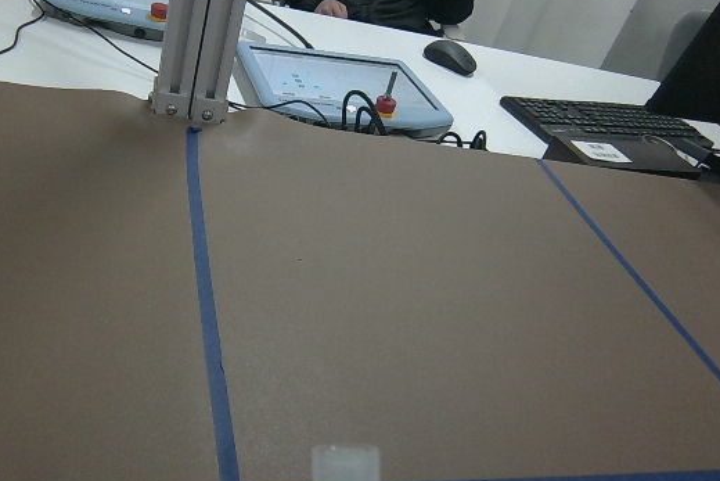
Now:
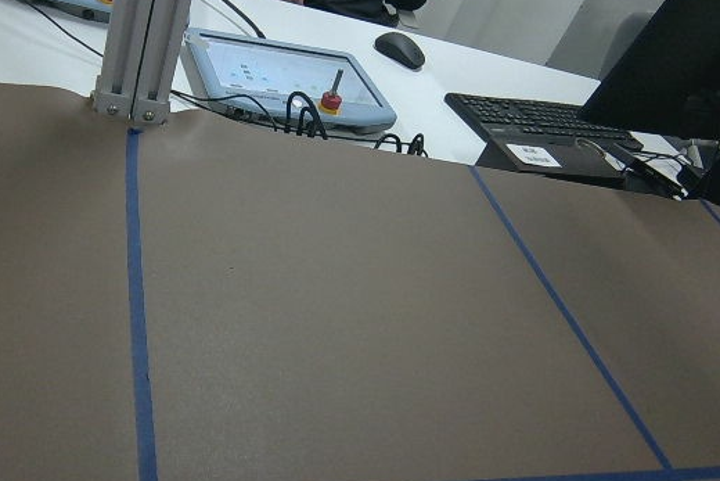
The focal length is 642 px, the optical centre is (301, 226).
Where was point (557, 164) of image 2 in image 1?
[627, 159]
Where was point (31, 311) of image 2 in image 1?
[99, 301]
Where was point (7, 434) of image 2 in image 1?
[80, 423]
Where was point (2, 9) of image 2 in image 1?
[57, 31]
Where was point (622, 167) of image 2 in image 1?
[695, 162]
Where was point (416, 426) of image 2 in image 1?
[509, 418]
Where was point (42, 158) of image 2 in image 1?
[104, 156]
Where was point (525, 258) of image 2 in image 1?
[607, 248]
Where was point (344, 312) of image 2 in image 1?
[421, 302]
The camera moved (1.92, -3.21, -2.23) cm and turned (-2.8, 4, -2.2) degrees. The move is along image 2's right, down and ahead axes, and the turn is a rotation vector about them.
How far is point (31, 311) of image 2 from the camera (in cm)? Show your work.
Match in image 1: (99, 301)
Lens distortion: small
Without the rotation = (99, 301) rotated by (2.8, -4, 2.2) degrees = (47, 262)
Disparity in y = 262 − 311 = -49 px
Pixels from centre = 262 − 226 = 36 px
Depth = (focal length × move down − pixels from centre × move ahead) ÷ disparity = (642 × (-3.21) − 36 × (-2.23)) ÷ (-49) = (-2060.82 − (-80.28)) ÷ (-49) = -1980.54 ÷ (-49) = 40.4 cm
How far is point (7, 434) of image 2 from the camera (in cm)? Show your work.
Match in image 1: (80, 423)
Lens distortion: small
Without the rotation = (80, 423) rotated by (2.8, -4, 2.2) degrees = (25, 384)
Disparity in y = 384 − 434 = -50 px
Pixels from centre = 384 − 226 = 158 px
Depth = (focal length × move down − pixels from centre × move ahead) ÷ disparity = (642 × (-3.21) − 158 × (-2.23)) ÷ (-50) = (-2060.82 − (-352.34)) ÷ (-50) = -1708.48 ÷ (-50) = 34.2 cm
